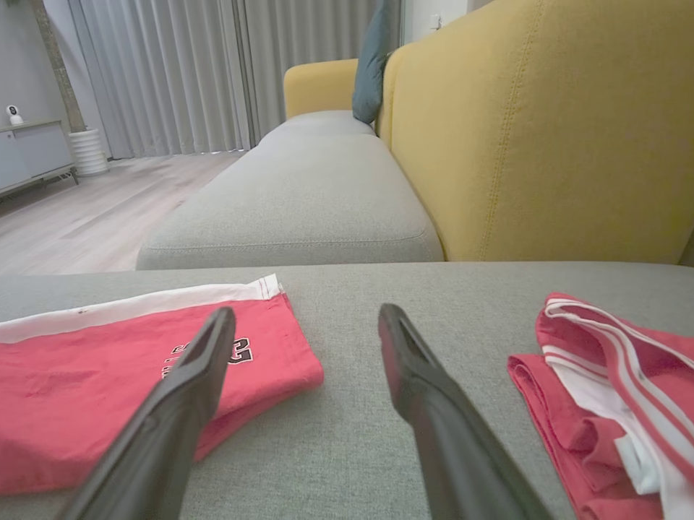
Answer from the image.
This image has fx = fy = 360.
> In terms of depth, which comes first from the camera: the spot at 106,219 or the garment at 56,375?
garment at 56,375
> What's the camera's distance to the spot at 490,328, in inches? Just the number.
11.6
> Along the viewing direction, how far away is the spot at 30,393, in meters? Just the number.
0.196
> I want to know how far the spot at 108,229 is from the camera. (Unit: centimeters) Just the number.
167.5
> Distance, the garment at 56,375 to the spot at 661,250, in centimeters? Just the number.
71.7
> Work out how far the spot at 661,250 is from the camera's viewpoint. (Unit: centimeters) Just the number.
53.6
